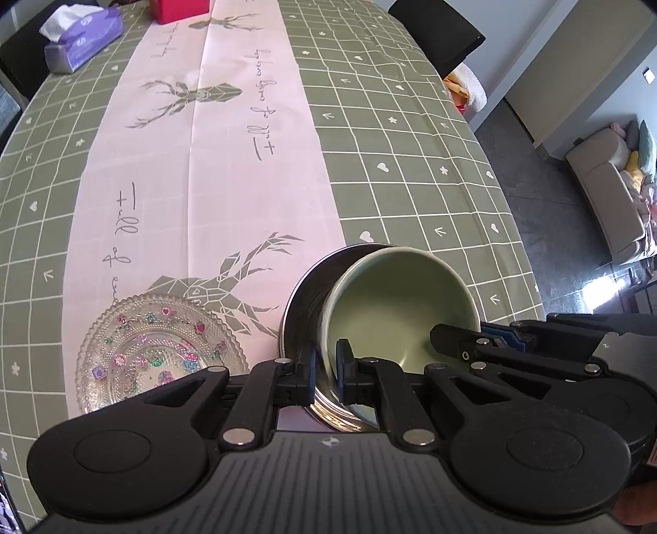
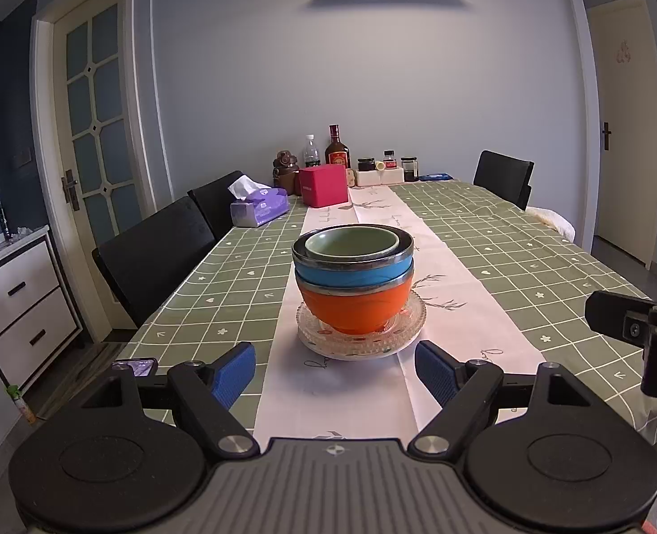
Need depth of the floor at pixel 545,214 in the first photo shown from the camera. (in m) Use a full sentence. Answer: Relative to the camera, the floor at pixel 545,214 in the first photo shown sits at a depth of 1.663m.
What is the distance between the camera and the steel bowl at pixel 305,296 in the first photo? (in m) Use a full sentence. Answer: The depth of the steel bowl at pixel 305,296 in the first photo is 0.179m.
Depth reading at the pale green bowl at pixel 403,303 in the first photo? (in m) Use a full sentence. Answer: The pale green bowl at pixel 403,303 in the first photo is at a depth of 0.192m.
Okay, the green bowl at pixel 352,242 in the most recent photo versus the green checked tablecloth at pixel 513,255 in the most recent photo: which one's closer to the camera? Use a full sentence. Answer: Out of the green bowl at pixel 352,242 in the most recent photo and the green checked tablecloth at pixel 513,255 in the most recent photo, closest to the camera is the green bowl.
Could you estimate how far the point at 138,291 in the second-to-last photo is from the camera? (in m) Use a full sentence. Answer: In camera coordinates, the point at 138,291 in the second-to-last photo has a depth of 0.244m.
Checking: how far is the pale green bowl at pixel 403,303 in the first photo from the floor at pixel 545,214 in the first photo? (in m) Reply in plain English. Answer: Straight-line distance, the pale green bowl at pixel 403,303 in the first photo to the floor at pixel 545,214 in the first photo: 2.083m.
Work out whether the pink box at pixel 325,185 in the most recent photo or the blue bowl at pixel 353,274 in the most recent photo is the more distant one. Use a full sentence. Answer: Depth comparison of the pink box at pixel 325,185 in the most recent photo and the blue bowl at pixel 353,274 in the most recent photo: the farther is the pink box.
